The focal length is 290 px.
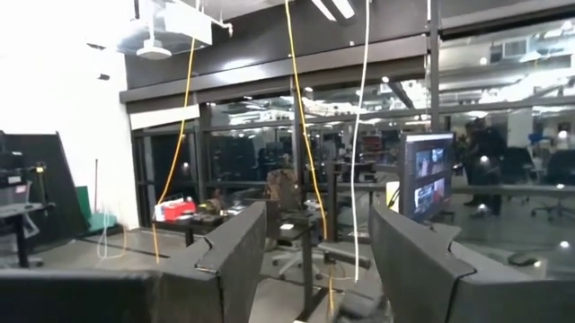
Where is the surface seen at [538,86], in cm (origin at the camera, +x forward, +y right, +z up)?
(285.6, 246.8, 77.4)

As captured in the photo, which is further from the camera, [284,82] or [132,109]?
[132,109]

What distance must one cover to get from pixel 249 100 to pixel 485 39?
2756 millimetres

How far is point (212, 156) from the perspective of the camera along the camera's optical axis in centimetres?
414.8

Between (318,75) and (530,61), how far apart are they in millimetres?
2140

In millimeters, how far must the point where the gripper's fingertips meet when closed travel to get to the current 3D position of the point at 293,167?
3559

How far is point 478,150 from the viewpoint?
3085 millimetres

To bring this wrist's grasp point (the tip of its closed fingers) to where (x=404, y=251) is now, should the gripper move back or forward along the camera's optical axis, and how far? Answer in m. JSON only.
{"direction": "back", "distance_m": 0.032}

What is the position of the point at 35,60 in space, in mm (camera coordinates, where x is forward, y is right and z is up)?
(3665, -3244, 1324)

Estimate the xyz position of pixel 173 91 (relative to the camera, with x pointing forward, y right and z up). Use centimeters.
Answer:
(409.6, -164.5, 103.8)

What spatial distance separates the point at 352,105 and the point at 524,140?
1.78 metres

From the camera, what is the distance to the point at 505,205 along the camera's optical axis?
3.03 meters

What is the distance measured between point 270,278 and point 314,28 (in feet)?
9.40

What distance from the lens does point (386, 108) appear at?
3356 millimetres

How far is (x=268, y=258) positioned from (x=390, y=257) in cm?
367.8

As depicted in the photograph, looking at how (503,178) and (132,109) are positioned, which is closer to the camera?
(503,178)

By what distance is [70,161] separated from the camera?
4.18 metres

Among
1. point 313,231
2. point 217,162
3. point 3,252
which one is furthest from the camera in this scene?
point 217,162

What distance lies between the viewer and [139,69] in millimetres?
4298

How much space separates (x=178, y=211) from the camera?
270.3cm

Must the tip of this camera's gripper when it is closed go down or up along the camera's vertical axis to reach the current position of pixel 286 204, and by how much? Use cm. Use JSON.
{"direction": "down", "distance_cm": 39.8}

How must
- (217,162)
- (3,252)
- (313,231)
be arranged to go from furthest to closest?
(217,162) → (3,252) → (313,231)

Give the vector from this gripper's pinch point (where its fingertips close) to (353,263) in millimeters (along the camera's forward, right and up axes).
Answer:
(1111, 257, -398)

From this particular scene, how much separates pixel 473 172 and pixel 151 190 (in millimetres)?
4438

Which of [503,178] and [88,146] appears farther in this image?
[88,146]

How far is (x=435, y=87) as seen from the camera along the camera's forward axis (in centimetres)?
309.9

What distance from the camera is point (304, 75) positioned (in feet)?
11.56
